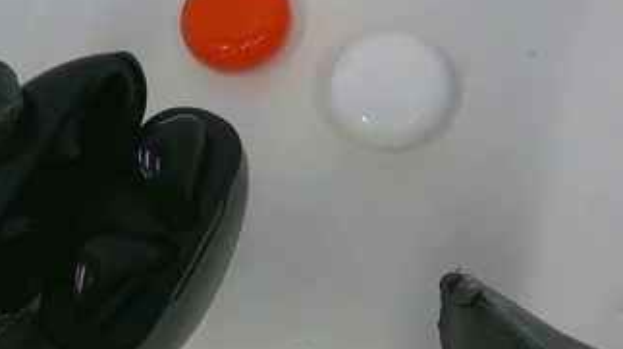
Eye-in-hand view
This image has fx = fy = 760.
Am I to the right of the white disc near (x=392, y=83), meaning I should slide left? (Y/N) N
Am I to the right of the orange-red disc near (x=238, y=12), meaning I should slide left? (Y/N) Y
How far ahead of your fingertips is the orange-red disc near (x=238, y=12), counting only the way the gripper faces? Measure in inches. Around 7.4in to go.
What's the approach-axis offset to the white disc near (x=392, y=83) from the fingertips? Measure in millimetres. Approx. 145mm.
